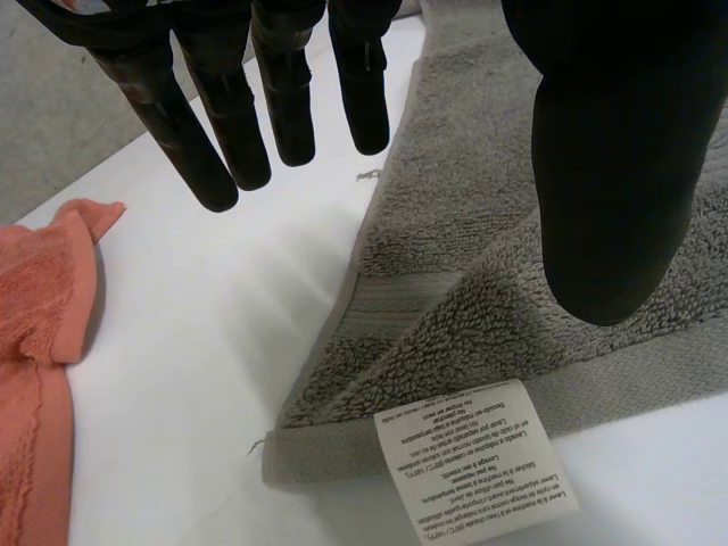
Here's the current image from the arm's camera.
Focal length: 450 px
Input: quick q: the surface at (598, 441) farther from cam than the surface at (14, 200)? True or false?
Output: false
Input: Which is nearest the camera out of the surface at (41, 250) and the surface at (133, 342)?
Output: surface at (133, 342)
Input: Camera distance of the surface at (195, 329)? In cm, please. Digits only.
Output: 24.6
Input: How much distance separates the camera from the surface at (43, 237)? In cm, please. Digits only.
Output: 34.1
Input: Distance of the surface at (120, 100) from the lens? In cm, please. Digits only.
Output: 55.2
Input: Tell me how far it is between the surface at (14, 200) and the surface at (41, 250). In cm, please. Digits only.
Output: 31.7
